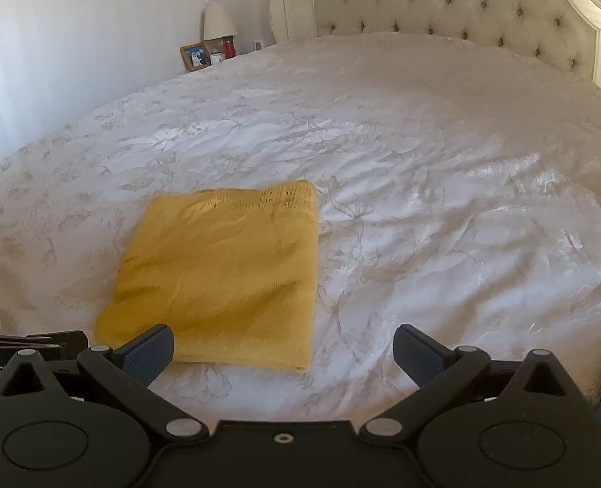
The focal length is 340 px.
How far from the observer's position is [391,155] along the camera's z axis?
44.5 centimetres

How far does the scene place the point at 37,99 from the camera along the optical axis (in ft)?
3.34

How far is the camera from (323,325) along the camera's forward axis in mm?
246

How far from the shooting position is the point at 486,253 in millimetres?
269

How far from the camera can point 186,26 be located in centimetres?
148.6

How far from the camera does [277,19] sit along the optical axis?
4.559 ft

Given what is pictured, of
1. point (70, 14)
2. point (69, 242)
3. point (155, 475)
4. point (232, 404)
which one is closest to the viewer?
point (155, 475)

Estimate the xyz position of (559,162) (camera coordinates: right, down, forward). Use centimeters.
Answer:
(40.5, -13.0, 40.2)

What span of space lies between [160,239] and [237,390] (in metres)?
0.17

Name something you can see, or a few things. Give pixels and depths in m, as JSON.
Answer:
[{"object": "cream tufted headboard", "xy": [464, 11], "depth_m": 0.930}]

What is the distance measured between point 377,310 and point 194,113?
2.000 ft

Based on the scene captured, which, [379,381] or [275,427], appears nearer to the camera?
[275,427]

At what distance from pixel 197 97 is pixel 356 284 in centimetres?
72.5

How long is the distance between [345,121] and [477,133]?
0.23 m

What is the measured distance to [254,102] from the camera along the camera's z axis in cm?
69.7

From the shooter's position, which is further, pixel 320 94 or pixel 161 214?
pixel 320 94

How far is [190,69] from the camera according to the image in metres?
1.58

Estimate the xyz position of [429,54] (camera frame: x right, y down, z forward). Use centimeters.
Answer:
(41.0, -60.0, 89.5)
